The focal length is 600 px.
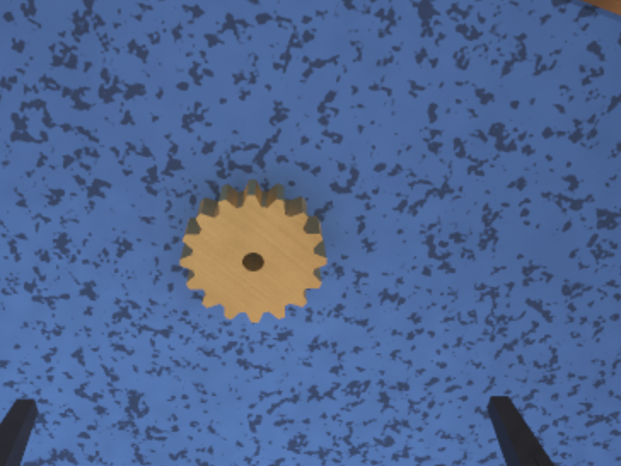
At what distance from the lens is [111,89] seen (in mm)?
202

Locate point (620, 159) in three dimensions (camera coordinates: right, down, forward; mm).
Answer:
(112, -27, 225)

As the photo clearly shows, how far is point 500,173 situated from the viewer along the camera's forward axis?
0.225m

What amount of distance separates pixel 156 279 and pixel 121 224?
1.06 inches

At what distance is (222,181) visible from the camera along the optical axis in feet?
0.723

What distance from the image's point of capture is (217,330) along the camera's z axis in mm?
251

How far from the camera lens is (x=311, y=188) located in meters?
0.224

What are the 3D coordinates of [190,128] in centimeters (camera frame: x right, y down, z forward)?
(-4.3, -3.7, 21.0)

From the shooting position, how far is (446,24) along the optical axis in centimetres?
19.9

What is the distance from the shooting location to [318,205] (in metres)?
0.227

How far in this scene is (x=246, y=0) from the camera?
19.1cm

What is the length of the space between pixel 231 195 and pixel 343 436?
0.132 metres
